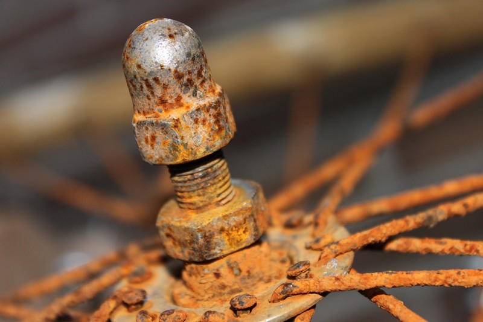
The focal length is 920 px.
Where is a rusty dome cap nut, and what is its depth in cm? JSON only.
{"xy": [174, 95], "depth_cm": 13.1}
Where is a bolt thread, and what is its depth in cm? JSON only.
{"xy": [202, 182], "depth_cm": 14.0}
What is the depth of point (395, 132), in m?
0.20
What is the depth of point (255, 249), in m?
0.14
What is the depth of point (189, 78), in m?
0.13
